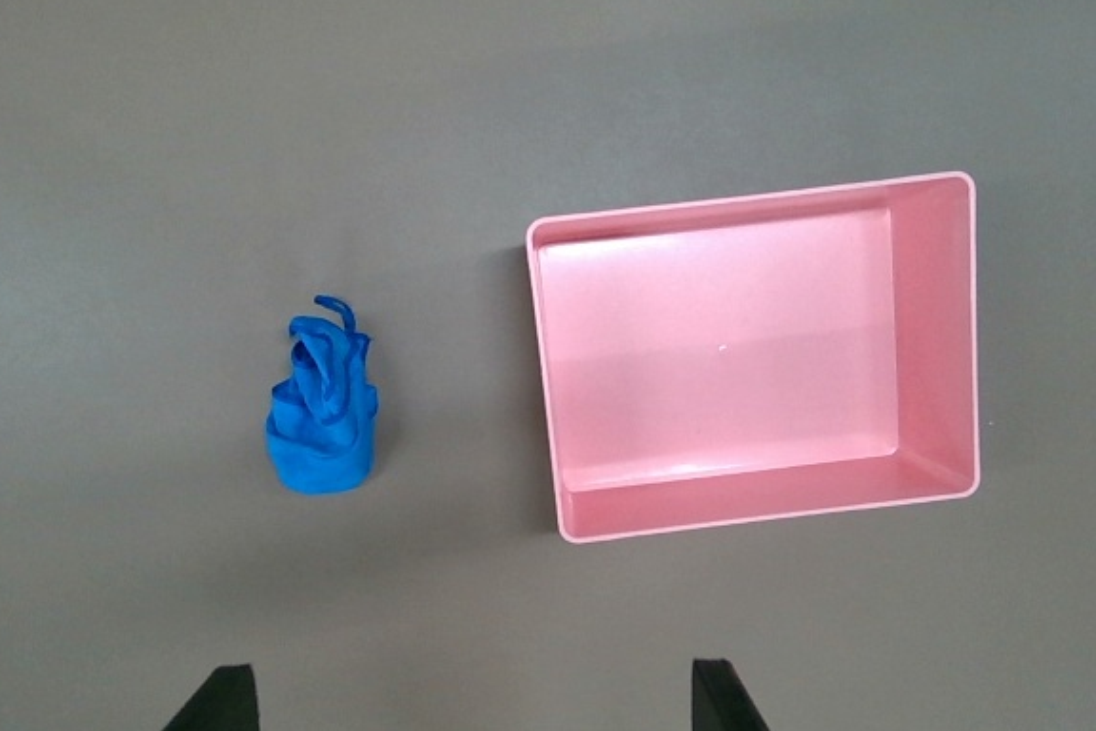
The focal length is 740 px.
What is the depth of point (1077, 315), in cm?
62.7
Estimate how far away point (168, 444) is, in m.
0.64
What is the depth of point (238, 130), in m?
0.59
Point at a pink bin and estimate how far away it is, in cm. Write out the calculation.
Location: (758, 356)
Endpoints: (544, 382), (975, 334)
Apparent size = √((975 − 544)² + (382 − 334)²) = 434 px
Physical size ≈ 33.4 cm
Distance from the camera = focal length × physical size ÷ apparent size = 740 × 33.4 ÷ 434 = 56.9 cm
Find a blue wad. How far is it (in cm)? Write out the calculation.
Location: (322, 412)
Endpoints: (313, 494), (333, 297)
Apparent size = √((333 − 313)² + (494 − 297)²) = 198 px
Physical size ≈ 16.7 cm
Distance from the camera = focal length × physical size ÷ apparent size = 740 × 16.7 ÷ 198 = 62.4 cm
